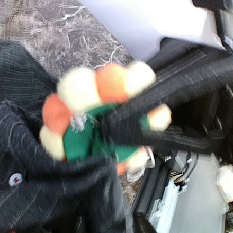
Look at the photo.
1. What's the move from fingertips to the brooch at x=94, y=119, per gripper axis? (Unit: cm)
0.5 cm to the left; 5.9 cm up; 0.7 cm forward
